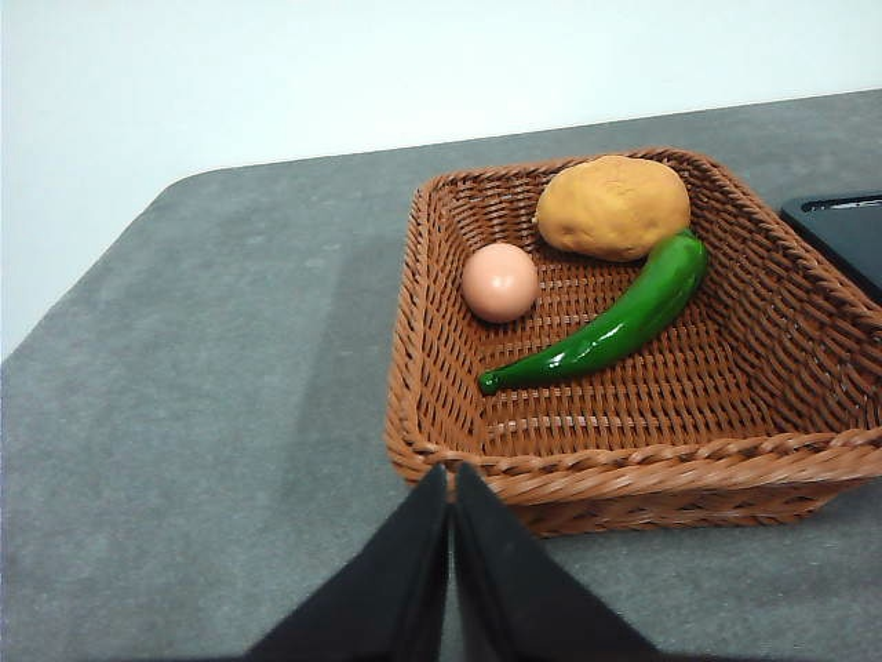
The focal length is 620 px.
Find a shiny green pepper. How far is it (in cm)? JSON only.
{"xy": [607, 330], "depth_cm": 31.0}
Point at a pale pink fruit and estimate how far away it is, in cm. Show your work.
Location: (499, 283)
Edge pixels: (500, 243), (500, 323)
Size in the image = 323 - 243 = 80 px
Real size ~ 4.6 cm
Depth = focal length * real size / size in the image = 620 * 4.6 / 80 = 35.6 cm
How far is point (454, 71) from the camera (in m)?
0.66
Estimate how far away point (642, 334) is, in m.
0.32
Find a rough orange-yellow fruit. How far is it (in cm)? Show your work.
Location: (613, 207)
Edge pixels: (536, 208), (689, 208)
Size in the image = 689 - 536 = 153 px
Real size ~ 9.1 cm
Depth = focal length * real size / size in the image = 620 * 9.1 / 153 = 36.9 cm
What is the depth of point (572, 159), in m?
0.43
